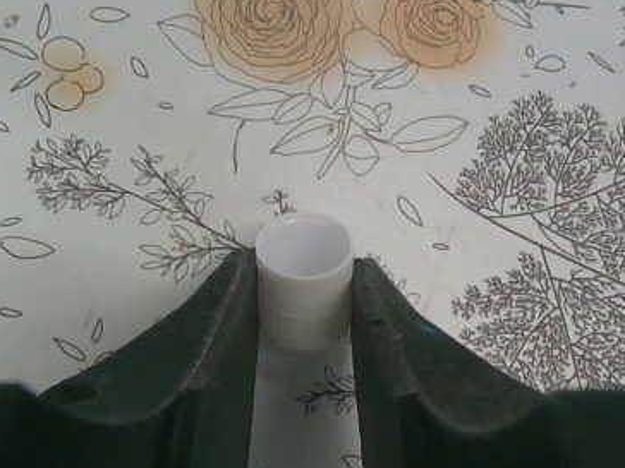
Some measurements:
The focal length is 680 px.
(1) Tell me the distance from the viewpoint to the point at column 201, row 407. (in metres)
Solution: roughly 0.073 m
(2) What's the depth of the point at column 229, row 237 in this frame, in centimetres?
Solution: roughly 15.4 cm
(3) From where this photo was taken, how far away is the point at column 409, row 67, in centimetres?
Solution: roughly 16.7 cm
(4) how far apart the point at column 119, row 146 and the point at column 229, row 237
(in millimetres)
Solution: roughly 32 mm
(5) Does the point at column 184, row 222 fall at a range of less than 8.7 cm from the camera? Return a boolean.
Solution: false
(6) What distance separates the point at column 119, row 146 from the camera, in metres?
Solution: roughly 0.152 m
